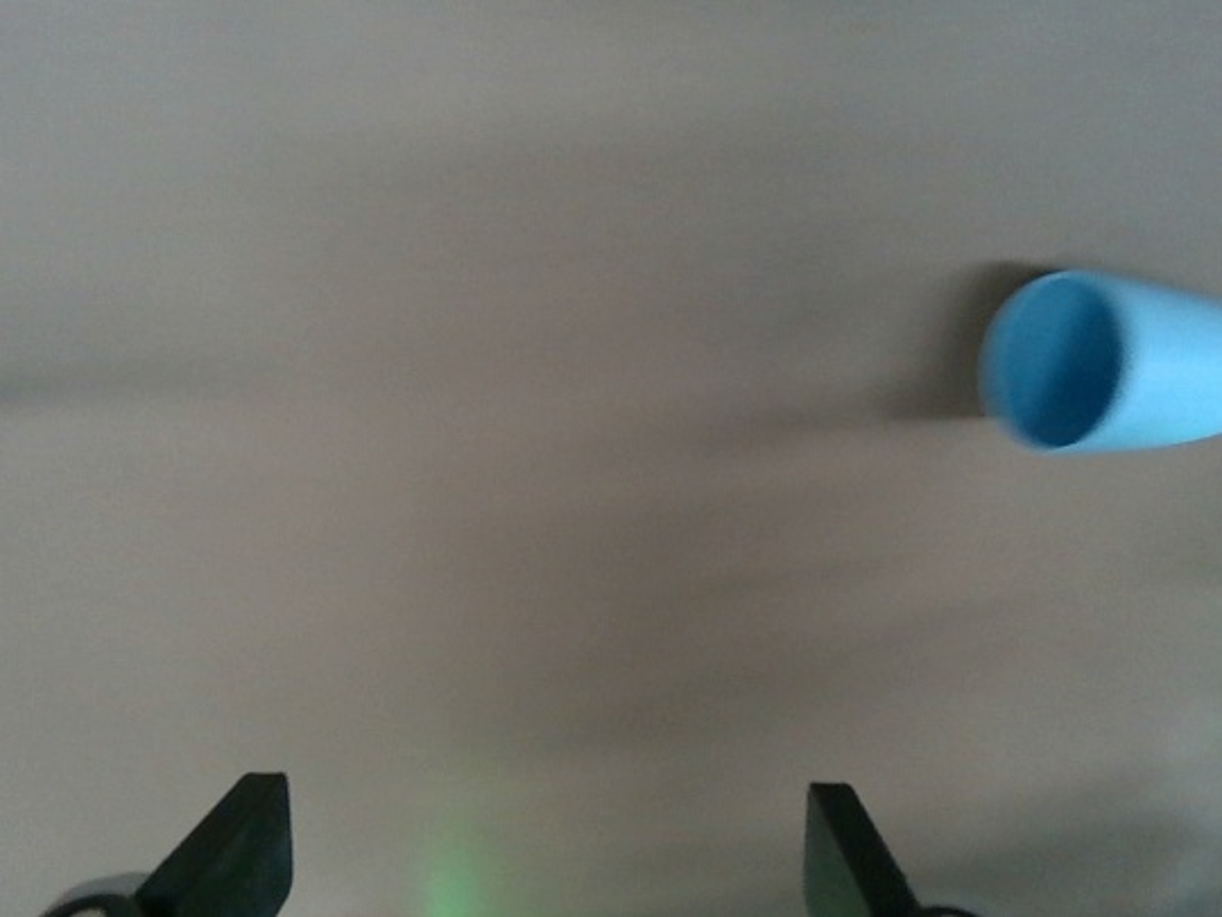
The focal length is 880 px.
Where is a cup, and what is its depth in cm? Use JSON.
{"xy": [1132, 365], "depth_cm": 34.2}
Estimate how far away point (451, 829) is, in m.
0.552
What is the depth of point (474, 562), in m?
0.436
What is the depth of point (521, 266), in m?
0.355
